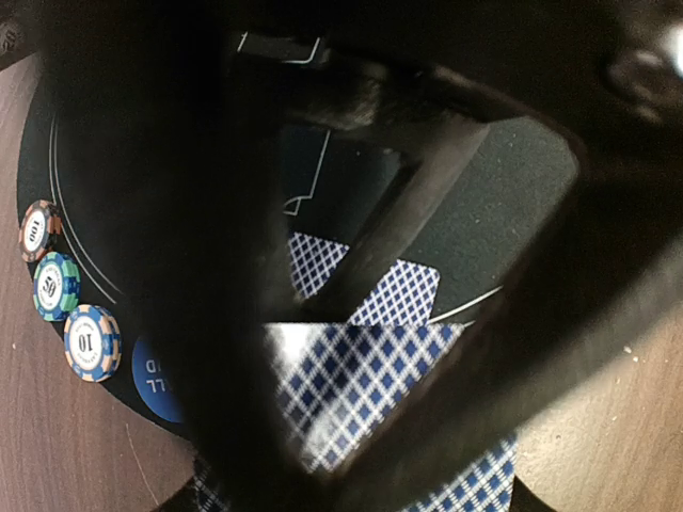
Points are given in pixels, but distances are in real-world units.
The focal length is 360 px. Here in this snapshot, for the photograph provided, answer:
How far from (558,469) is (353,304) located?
0.413 ft

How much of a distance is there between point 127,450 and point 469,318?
0.611 feet

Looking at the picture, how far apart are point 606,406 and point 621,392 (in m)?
0.01

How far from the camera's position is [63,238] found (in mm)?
171

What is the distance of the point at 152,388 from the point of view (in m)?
0.15

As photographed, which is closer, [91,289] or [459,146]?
[459,146]

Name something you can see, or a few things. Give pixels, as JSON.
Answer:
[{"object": "deck", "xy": [352, 396]}]

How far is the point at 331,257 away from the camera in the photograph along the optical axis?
0.14 metres

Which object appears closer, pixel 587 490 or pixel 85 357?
pixel 587 490

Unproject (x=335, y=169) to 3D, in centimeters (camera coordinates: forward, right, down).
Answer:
(15.1, -0.7, -4.2)

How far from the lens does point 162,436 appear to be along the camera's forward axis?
0.15m

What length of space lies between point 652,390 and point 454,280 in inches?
4.55

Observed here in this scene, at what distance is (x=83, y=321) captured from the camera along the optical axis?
0.492 ft

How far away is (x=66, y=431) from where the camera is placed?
6.25 inches

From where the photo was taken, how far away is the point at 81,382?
0.526ft

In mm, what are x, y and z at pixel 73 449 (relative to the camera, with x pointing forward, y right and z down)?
(157, -172, 113)

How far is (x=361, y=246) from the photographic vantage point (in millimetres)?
92

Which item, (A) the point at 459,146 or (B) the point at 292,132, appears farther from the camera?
(B) the point at 292,132
